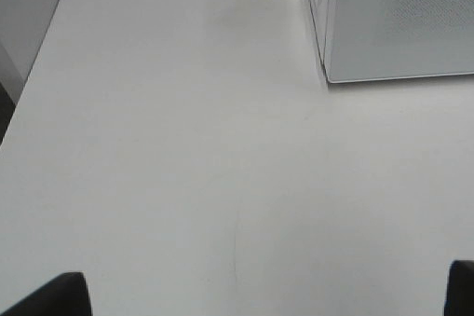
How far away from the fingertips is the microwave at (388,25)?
414 millimetres
